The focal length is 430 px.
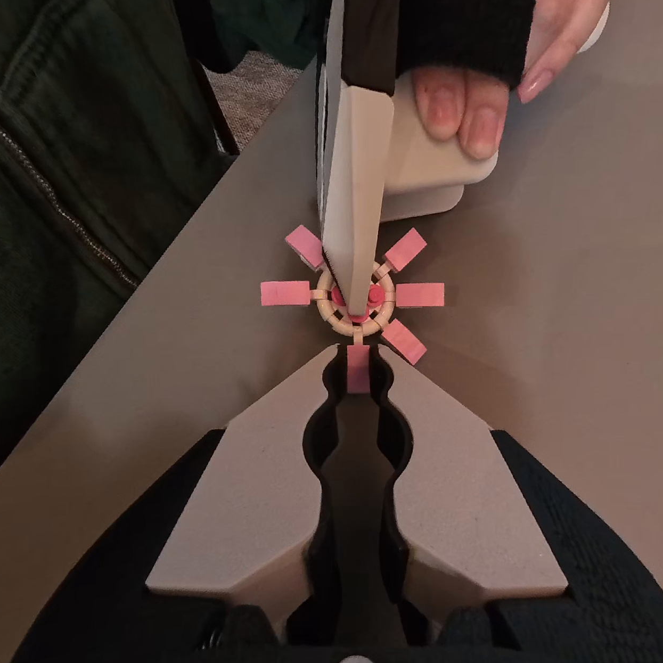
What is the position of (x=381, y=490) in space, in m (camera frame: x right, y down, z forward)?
(0.017, 0.054, 0.138)

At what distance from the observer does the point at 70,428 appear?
16.7cm

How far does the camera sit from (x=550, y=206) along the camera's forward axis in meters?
0.18

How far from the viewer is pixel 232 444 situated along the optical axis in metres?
0.09

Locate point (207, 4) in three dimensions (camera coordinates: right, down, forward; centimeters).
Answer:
(-7.1, -19.1, 28.9)

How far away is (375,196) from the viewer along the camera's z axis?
0.14 meters

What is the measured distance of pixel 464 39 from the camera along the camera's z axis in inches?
5.13

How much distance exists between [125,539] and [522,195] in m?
0.18

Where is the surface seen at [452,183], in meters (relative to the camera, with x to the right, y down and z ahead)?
(0.041, -0.048, 0.147)

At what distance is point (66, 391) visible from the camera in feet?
0.57

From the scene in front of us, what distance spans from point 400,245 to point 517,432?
77mm

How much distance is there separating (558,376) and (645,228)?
73 mm

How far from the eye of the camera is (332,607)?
4.91 inches

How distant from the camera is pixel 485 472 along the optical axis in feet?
0.26

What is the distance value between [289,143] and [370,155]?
3.69 inches

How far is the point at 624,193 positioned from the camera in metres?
0.17
